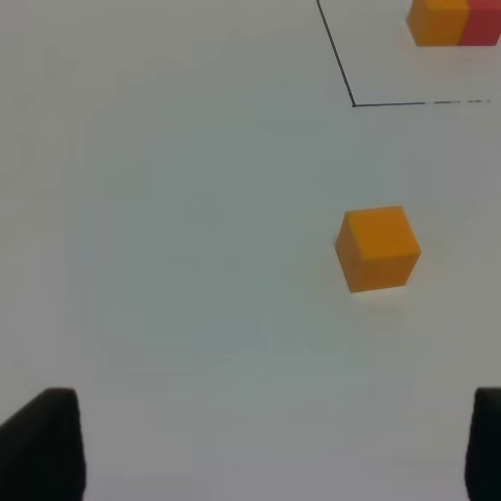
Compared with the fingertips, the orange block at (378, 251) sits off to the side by 0.063 metres right.
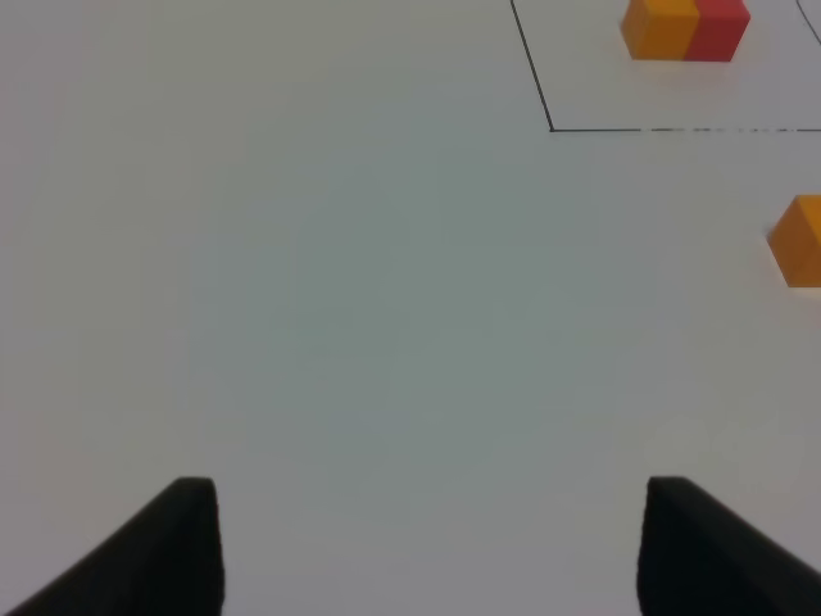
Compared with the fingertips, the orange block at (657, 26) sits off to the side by 0.146 metres right.
